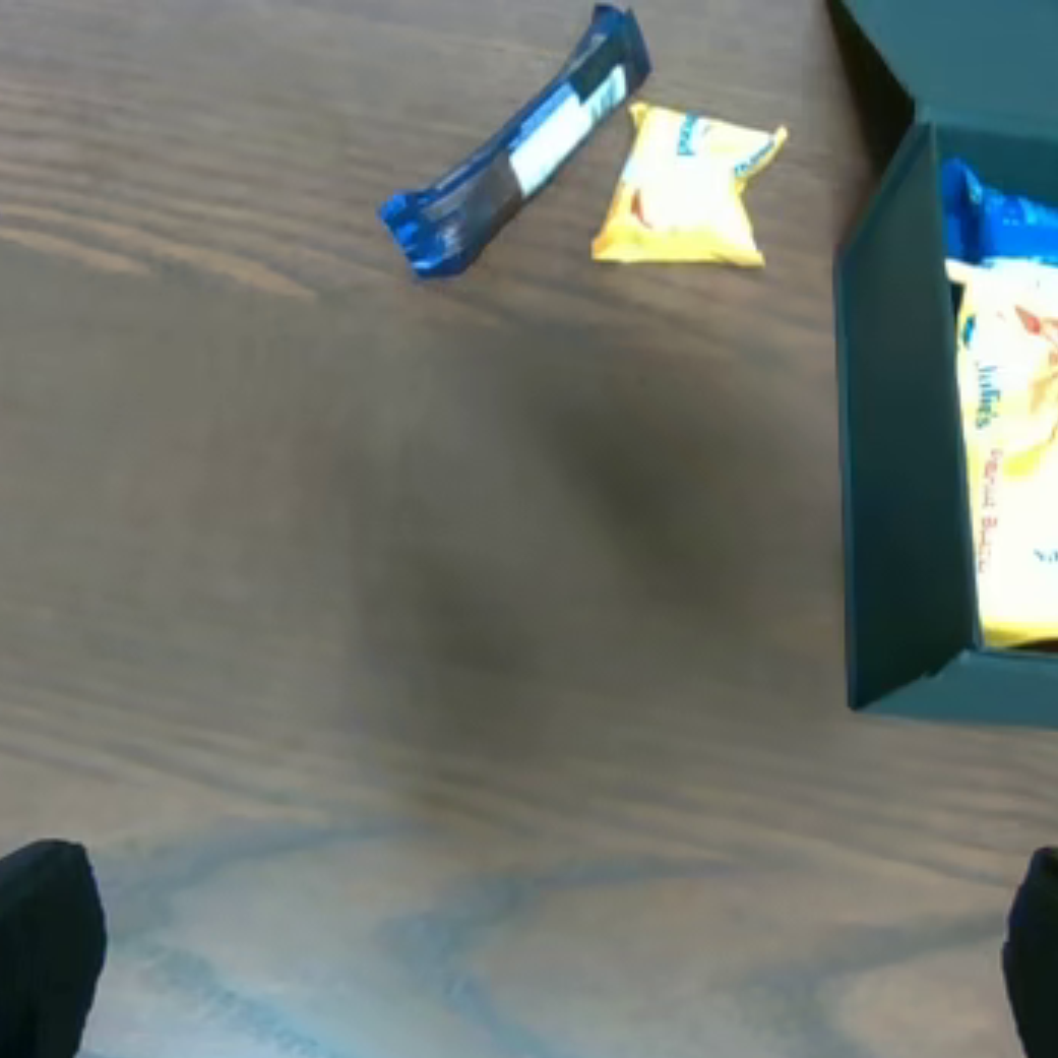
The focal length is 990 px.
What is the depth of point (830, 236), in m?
0.397
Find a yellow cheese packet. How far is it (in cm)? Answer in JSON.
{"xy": [678, 224], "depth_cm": 36.5}
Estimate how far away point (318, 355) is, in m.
0.359
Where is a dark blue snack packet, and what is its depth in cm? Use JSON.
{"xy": [440, 218], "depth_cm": 35.5}
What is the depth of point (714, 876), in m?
0.309
